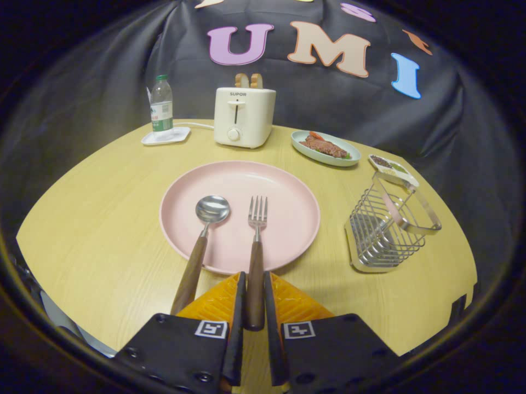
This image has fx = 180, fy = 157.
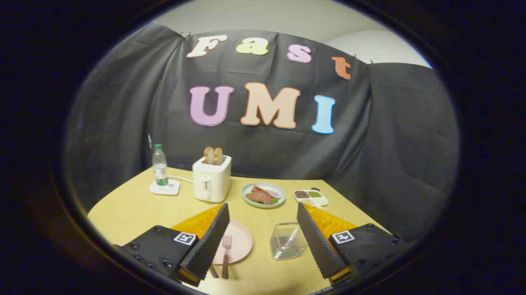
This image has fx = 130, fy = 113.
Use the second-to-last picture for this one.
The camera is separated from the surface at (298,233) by 202 mm.
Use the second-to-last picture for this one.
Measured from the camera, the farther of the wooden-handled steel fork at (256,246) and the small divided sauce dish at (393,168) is the small divided sauce dish.
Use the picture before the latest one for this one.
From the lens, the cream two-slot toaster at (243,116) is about 339 mm away.
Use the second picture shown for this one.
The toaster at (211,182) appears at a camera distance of 425 mm.
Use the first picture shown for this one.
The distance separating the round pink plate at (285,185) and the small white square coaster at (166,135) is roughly 367 mm.
